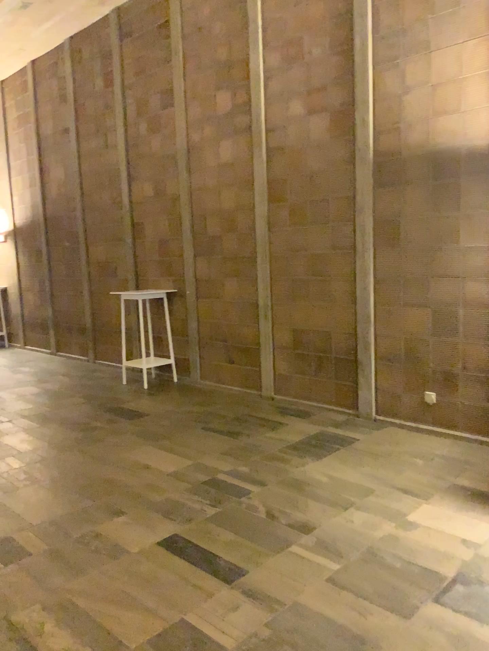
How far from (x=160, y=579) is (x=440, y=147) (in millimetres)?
3645

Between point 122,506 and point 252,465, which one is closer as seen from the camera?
point 122,506

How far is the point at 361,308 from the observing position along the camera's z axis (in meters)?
4.91

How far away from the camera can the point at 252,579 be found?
8.48ft

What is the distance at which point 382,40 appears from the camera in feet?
14.7

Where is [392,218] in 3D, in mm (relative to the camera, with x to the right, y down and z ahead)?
(1275, -855, 4633)

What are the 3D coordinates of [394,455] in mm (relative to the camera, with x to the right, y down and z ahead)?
(1145, 1037, 4090)

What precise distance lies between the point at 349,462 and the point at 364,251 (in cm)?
189

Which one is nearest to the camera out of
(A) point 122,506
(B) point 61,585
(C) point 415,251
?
(B) point 61,585

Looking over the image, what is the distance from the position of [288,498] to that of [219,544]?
26.6 inches

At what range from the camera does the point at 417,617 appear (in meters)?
2.28

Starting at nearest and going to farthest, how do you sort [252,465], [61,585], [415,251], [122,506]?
[61,585] < [122,506] < [252,465] < [415,251]

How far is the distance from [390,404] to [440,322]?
0.91 m

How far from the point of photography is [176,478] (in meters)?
3.80

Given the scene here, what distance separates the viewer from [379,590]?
2.48 metres

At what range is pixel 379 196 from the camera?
469 centimetres

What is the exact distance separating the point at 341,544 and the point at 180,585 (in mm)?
875

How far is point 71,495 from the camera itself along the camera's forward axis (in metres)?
3.57

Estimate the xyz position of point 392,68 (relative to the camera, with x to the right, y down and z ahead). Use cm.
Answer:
(123, -206, 446)

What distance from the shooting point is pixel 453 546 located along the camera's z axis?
2.81m

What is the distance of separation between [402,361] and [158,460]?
2.24 m
